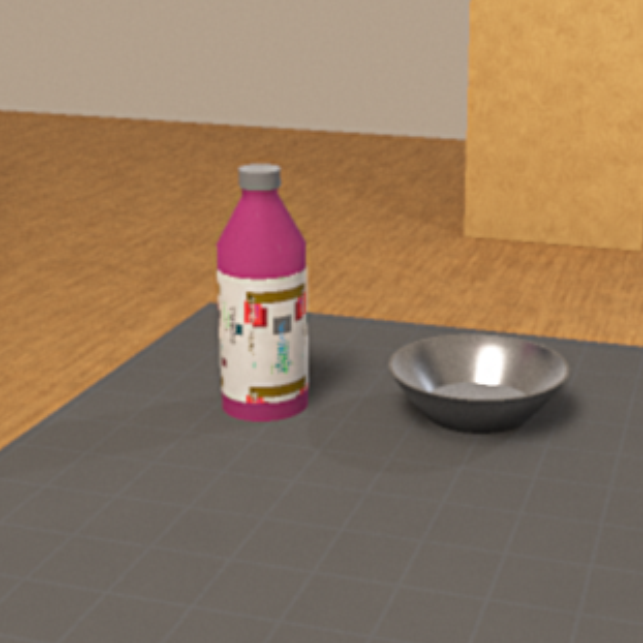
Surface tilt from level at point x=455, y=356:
54 deg
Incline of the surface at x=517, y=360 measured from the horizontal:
54 deg
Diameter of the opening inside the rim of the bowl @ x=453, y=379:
13.1 cm
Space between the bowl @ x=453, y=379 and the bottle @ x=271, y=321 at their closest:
6.3 cm
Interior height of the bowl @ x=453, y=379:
3.2 cm
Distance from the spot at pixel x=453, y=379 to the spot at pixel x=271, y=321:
16.4 cm
